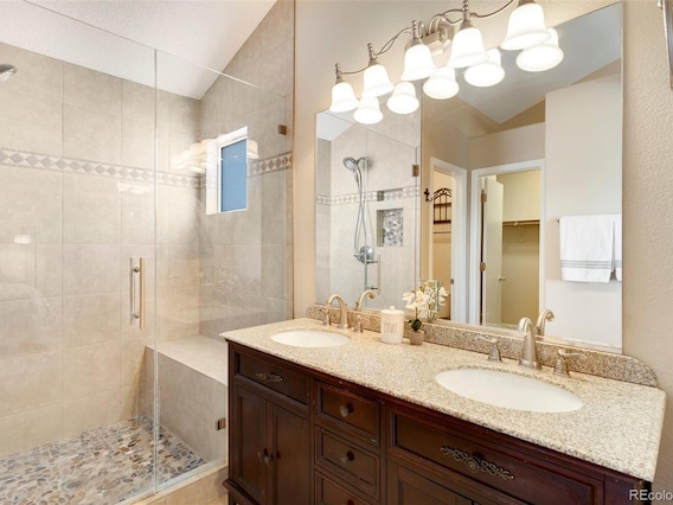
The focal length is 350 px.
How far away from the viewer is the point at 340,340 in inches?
69.8

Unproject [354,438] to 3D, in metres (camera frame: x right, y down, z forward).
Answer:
(0.06, 0.61, 1.16)

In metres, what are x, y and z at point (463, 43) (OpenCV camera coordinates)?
(0.48, -0.79, 1.35)

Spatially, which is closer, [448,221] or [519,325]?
[519,325]

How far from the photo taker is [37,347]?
82.5 inches

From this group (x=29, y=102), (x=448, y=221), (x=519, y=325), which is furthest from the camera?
(x=29, y=102)

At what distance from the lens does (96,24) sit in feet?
6.73

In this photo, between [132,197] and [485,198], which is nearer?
[485,198]

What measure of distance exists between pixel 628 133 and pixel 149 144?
8.29ft

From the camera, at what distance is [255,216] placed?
7.92ft

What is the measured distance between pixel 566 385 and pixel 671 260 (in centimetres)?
49

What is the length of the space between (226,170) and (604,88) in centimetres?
208

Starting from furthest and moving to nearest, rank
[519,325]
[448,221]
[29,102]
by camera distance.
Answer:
[29,102] > [448,221] > [519,325]

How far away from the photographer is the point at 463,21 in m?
1.35

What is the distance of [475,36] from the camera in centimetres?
134

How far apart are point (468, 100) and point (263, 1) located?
164cm

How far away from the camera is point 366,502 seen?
3.70ft

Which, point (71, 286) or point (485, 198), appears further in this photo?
point (71, 286)

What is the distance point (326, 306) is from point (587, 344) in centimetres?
120

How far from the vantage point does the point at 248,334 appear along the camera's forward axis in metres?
1.71

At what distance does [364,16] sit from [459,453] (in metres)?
2.00

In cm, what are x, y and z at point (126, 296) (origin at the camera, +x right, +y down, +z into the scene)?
(-143, 30, 236)

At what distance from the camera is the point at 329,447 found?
125cm
